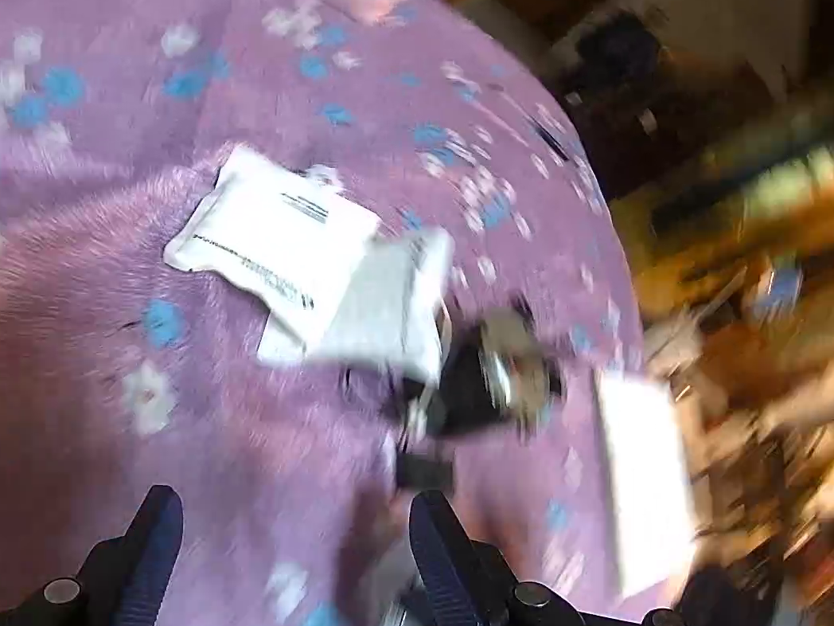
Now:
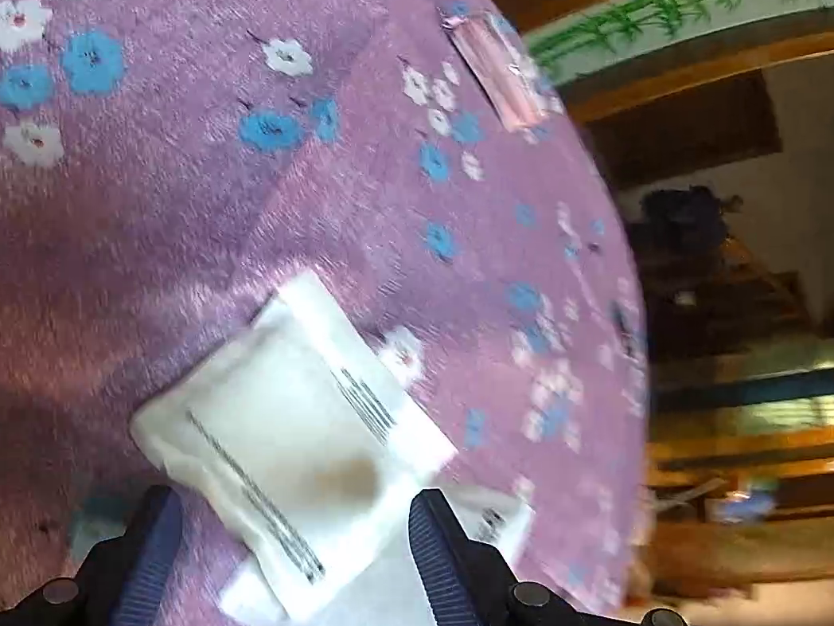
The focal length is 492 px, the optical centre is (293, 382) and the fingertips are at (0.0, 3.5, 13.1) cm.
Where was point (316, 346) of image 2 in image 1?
[261, 184]
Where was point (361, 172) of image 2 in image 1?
[257, 88]
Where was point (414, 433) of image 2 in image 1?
[344, 214]
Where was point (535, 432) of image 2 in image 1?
[475, 223]
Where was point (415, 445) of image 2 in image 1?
[348, 220]
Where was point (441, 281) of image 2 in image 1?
[345, 136]
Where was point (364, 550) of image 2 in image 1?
[339, 286]
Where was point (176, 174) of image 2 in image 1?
[140, 124]
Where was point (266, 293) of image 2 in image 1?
[218, 165]
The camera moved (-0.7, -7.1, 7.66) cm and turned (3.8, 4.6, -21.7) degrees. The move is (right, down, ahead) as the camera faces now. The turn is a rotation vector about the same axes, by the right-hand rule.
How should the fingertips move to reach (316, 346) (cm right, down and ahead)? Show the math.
Match in image 1: (261, 184)
Lens distortion: too large to triangulate
Depth by eye ≈ 14.2 cm
Right of the camera = (x − centre x) × depth ÷ focal length = (316 − 293) × 14.2 ÷ 492 = 0.7 cm
Down from the camera = (y − centre y) × depth ÷ focal length = (346 − 382) × 14.2 ÷ 492 = -1.0 cm
From the fingertips = (right, down, depth) − fingertips = (0.7, -1.0, 14.2) − (0.0, 3.5, 13.1) = (0.7, -4.5, 1.1) cm
Would the fingertips close on that exact spot? no
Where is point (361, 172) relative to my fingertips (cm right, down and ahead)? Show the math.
Match in image 1: (257, 88)
Lens distortion: too large to triangulate
Depth by eye ≈ 19.4 cm
Right of the camera ≈ 2.9 cm
Down from the camera ≈ -8.9 cm
From the fingertips = (right, down, depth) − fingertips = (2.9, -8.9, 19.4) − (0.0, 3.5, 13.1) = (2.9, -12.4, 6.3) cm
Would the fingertips close on that exact spot? no
